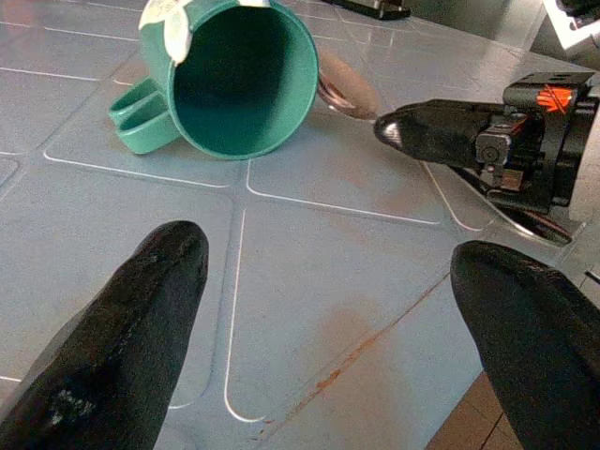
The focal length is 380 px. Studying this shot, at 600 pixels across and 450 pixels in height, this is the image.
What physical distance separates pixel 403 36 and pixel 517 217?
402mm

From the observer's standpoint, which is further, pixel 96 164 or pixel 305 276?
pixel 96 164

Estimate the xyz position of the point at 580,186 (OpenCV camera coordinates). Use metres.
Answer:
(0.109, -0.015, 0.147)

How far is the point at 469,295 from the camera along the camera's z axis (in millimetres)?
92

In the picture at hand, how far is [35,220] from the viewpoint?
0.17m

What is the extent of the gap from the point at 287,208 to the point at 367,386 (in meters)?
0.09

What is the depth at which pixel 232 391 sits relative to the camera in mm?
120

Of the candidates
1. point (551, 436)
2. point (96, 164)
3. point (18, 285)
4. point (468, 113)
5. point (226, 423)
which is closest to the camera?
point (551, 436)

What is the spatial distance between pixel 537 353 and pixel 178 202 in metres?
0.16

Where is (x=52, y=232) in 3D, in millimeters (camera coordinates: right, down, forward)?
(-107, 3, 162)

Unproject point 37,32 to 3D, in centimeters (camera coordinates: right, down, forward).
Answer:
(-24.4, -17.7, 34.8)

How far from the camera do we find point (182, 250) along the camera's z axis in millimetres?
82

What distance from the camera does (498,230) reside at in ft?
0.64

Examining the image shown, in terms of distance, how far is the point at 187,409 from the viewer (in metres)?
0.11

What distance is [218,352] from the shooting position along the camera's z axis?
5.10 inches

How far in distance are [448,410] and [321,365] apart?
44 millimetres

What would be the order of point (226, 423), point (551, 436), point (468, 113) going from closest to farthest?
1. point (551, 436)
2. point (226, 423)
3. point (468, 113)

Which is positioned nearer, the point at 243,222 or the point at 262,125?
the point at 243,222

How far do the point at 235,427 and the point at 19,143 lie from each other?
0.20 metres

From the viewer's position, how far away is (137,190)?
0.19 meters

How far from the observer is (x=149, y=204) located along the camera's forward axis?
0.18 m

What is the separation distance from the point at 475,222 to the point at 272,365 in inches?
5.20

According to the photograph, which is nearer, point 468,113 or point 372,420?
point 372,420
